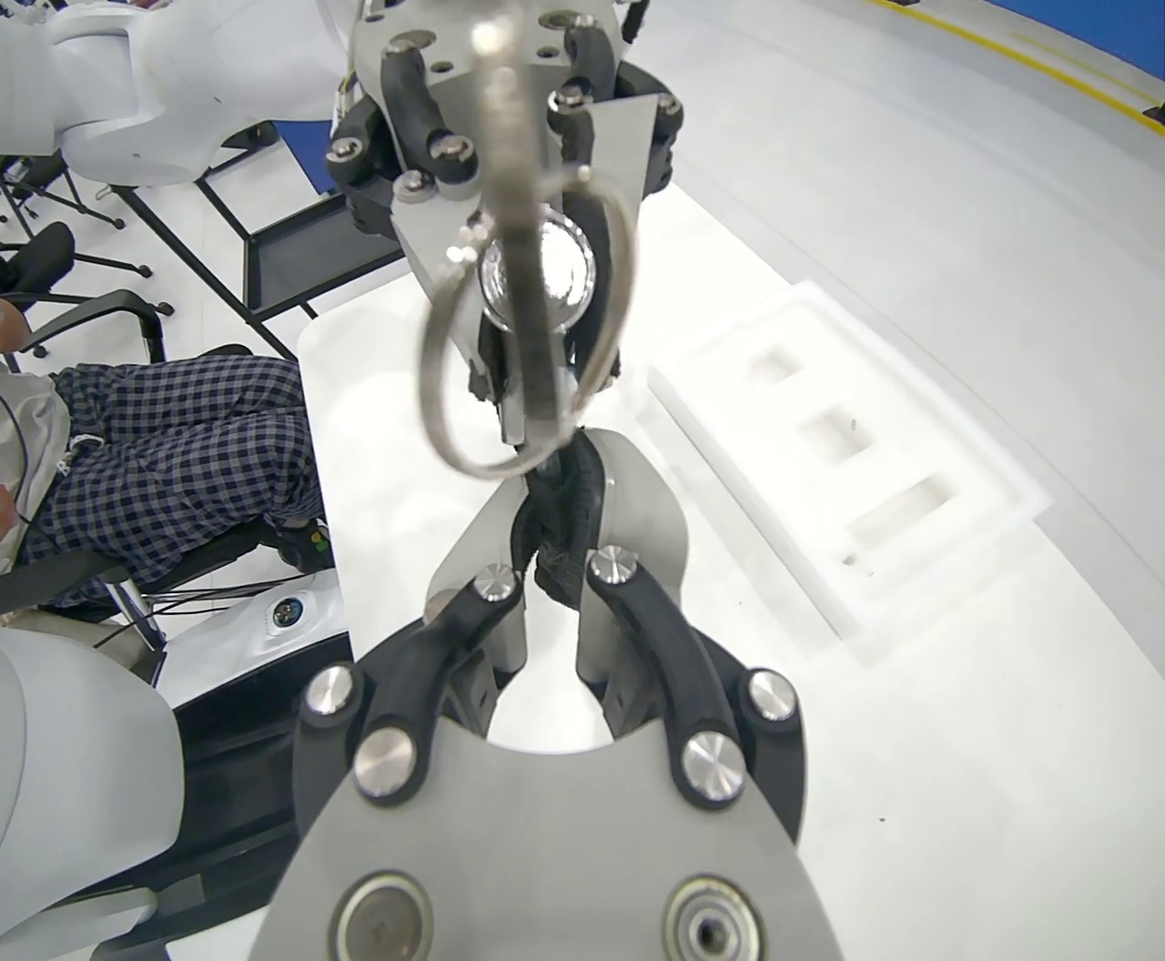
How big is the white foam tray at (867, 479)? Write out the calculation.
True size ≈ 30.3 cm
Edges: (750, 314), (949, 575)
Apparent size = √((949 - 750)² + (575 - 314)²) = 328 px
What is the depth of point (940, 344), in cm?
113.3
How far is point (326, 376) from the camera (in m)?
0.565
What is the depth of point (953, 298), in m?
1.194
